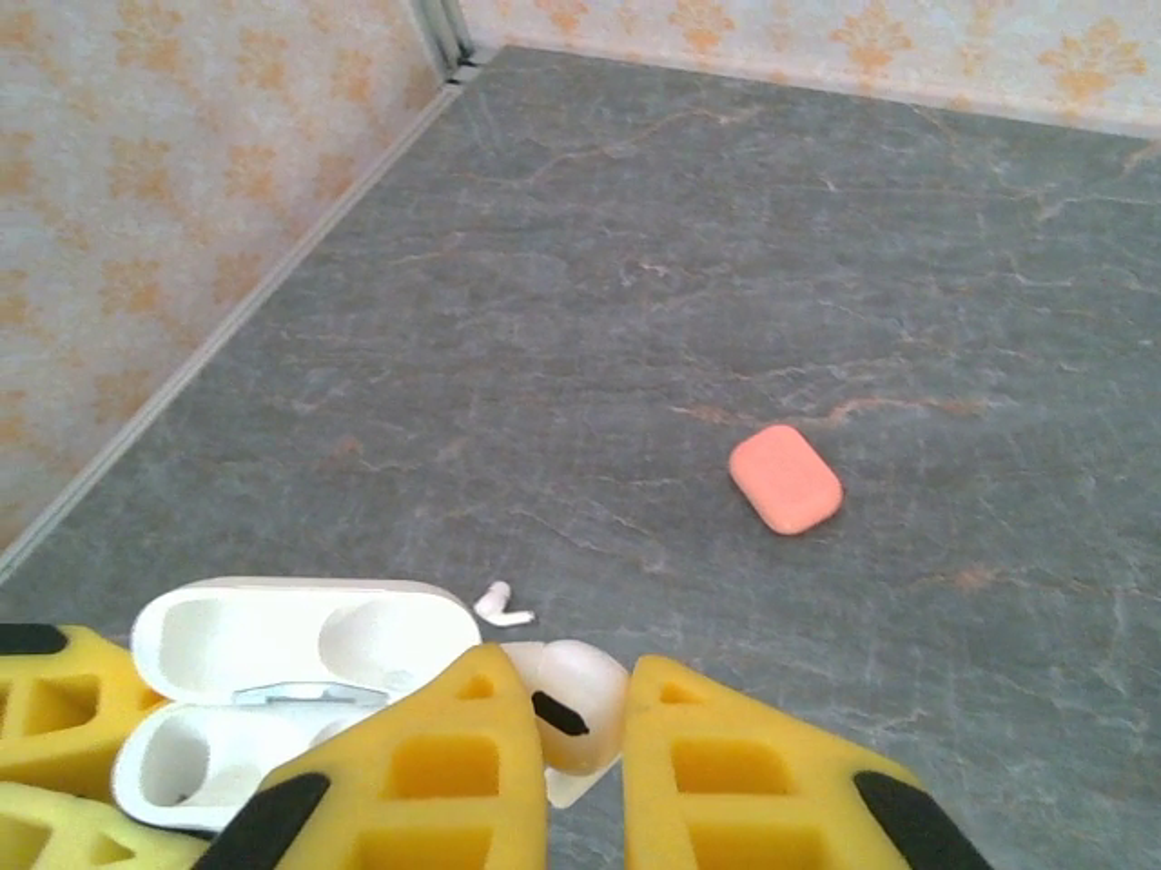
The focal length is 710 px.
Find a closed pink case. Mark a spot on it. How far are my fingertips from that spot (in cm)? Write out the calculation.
Where the fingertips would meet: at (590, 695), depth ≈ 9.3 cm
Closed pink case: at (786, 479), depth ≈ 37.7 cm
Forward = object depth - fingertip depth = 37.7 - 9.3 = 28.4 cm
Right of the fingertips ≈ 10.5 cm
Down from the fingertips ≈ -0.8 cm
Straight-line distance = √(forward² + right² + down²) = √(28.4² + 10.5² + (-0.8)²) = 30.3 cm
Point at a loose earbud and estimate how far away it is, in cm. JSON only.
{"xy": [501, 609], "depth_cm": 38.8}
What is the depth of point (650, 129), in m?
0.585
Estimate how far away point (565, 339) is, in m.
0.486
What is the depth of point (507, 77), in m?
0.676
